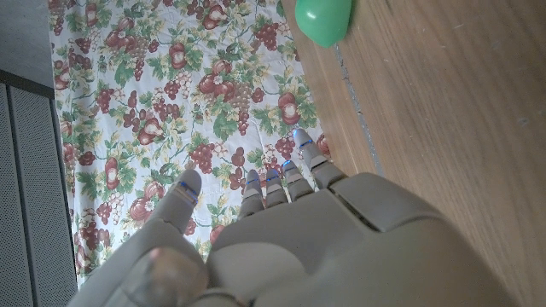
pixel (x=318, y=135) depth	57.1 cm
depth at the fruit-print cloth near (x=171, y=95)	63.7 cm
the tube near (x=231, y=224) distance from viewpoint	can't see any tube
